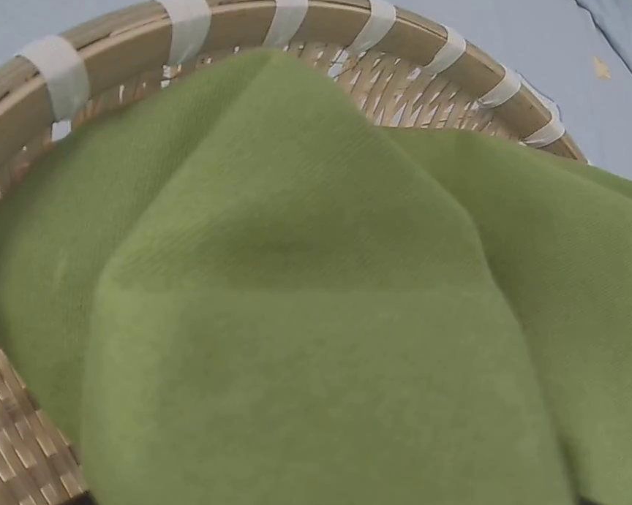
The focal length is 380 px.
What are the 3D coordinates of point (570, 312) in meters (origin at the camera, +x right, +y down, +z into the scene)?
(0.064, 0.014, 0.083)

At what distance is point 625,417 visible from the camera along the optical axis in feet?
0.236

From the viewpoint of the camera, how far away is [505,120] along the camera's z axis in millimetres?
125

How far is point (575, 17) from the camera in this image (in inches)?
13.73

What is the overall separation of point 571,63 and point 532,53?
7.4 cm

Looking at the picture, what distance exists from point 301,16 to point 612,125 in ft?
1.244

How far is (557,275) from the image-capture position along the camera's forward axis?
85mm

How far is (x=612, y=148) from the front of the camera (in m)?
0.295

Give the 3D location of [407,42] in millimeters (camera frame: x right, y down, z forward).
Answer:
(27, -64, 105)

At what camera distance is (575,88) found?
0.287 m

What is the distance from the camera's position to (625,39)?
38.8 centimetres

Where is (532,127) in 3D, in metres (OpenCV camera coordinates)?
(0.079, -0.047, 0.125)

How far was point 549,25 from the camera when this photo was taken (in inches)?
11.96

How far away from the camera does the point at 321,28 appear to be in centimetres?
9.4
